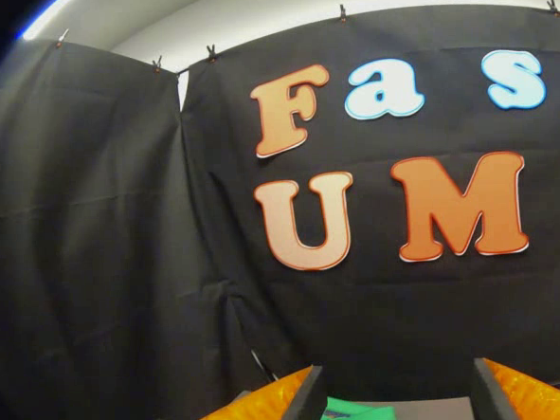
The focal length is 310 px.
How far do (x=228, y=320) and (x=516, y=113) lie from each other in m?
1.202

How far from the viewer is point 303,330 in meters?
0.968

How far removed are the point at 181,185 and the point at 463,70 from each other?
3.223 feet

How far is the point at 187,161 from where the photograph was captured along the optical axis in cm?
104.0

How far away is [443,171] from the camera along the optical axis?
746 millimetres

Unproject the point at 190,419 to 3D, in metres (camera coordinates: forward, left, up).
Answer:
(0.714, 0.376, -0.705)

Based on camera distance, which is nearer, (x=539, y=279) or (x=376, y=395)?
(x=539, y=279)

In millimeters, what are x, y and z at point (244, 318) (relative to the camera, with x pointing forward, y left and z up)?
(1024, 149, -423)

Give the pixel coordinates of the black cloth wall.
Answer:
[95,270]

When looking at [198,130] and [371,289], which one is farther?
[198,130]

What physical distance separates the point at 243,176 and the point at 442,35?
855mm

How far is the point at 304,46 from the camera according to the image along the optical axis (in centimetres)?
95.3

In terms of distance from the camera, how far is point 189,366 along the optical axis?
81.0 cm

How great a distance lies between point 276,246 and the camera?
38.05 inches

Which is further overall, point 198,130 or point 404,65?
point 198,130

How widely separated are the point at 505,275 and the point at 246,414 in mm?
870

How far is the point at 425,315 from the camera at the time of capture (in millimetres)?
772

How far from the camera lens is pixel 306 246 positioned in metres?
0.921
